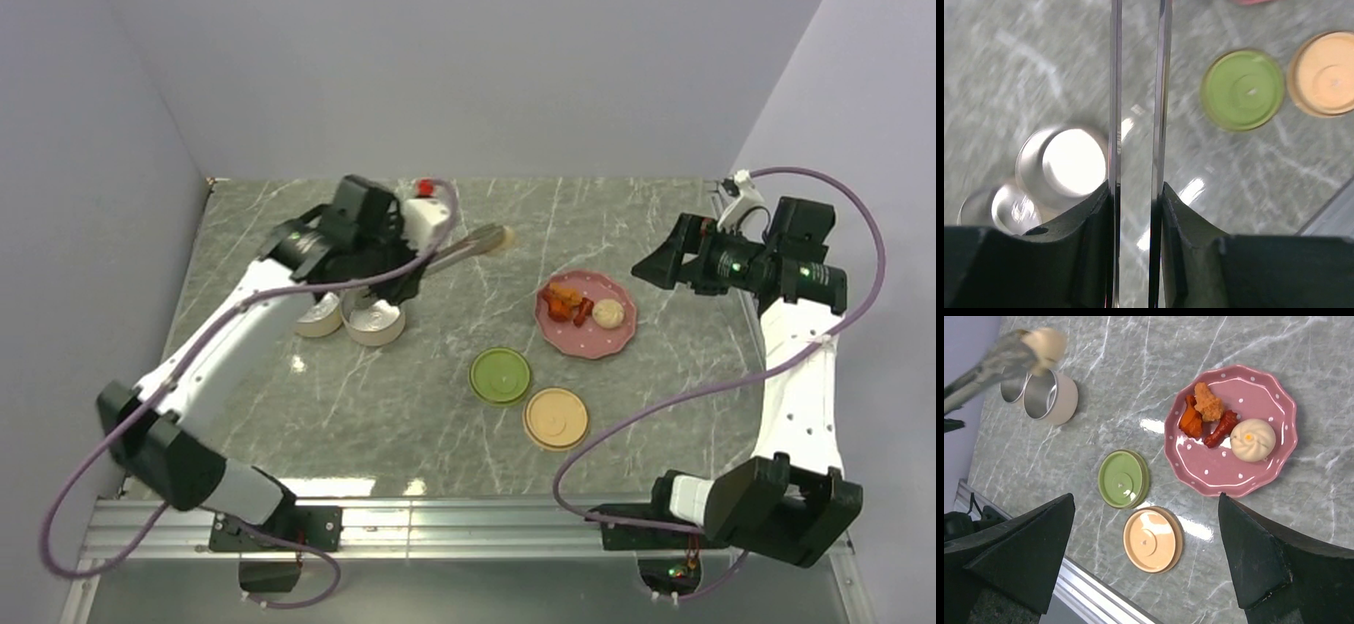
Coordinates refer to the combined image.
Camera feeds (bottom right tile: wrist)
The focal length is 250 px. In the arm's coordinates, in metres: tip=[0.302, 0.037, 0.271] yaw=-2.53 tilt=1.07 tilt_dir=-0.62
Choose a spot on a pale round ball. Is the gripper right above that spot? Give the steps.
Pale round ball: pixel (1043, 344)
Going straight down, the gripper lands at: (1243, 495)
Offset right in the image: about -0.146 m
Offset up in the image: about 0.157 m
Image right, in the arm's axes = (cos(yaw), sin(yaw)) = (cos(-2.53), sin(-2.53)) = (-0.819, -0.574)
Image up, in the arm's axes = (-sin(yaw), cos(yaw)) = (0.574, -0.819)
Move = offset right * image right + offset up * image up = -0.146 * (-0.819, -0.574) + 0.157 * (0.574, -0.819) = (0.210, -0.045) m
Target = tip + move = (0.302, 0.037) + (0.210, -0.045) = (0.512, -0.008) m
Distance to move = sqrt(0.210^2 + (-0.045)^2) = 0.215 m
Lined up (within 0.02 m)? 0.215 >= 0.02, so no
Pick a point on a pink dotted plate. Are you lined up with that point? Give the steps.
Pink dotted plate: pixel (1200, 466)
Going straight down, the gripper lands at: (1243, 495)
Offset right in the image: about -0.063 m
Offset up in the image: about 0.046 m
Image right, in the arm's axes = (cos(yaw), sin(yaw)) = (cos(-2.53), sin(-2.53)) = (-0.819, -0.574)
Image up, in the arm's axes = (-sin(yaw), cos(yaw)) = (0.574, -0.819)
Move = offset right * image right + offset up * image up = -0.063 * (-0.819, -0.574) + 0.046 * (0.574, -0.819) = (0.078, -0.002) m
Target = tip + move = (0.302, 0.037) + (0.078, -0.002) = (0.380, 0.035) m
Distance to move = sqrt(0.078^2 + (-0.002)^2) = 0.078 m
Lined up (within 0.02 m)? 0.078 >= 0.02, so no
